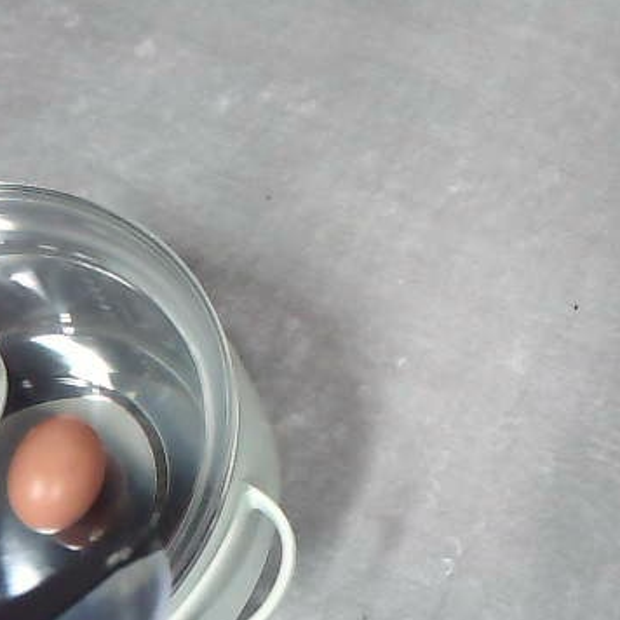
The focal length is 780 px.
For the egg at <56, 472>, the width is 4.6 cm.
